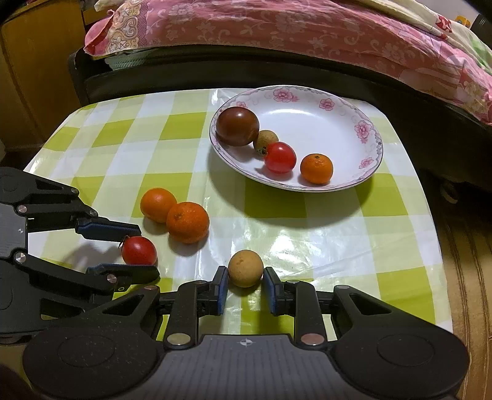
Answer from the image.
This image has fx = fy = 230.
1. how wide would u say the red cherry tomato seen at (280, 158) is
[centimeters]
3 cm
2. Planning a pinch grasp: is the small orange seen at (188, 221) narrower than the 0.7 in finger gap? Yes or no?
no
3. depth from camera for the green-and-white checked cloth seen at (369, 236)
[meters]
0.18 m
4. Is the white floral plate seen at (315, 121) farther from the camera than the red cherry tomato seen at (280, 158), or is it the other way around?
the white floral plate
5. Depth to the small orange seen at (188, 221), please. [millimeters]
169 mm
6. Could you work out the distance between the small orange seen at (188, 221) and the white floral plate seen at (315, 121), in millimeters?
200 mm
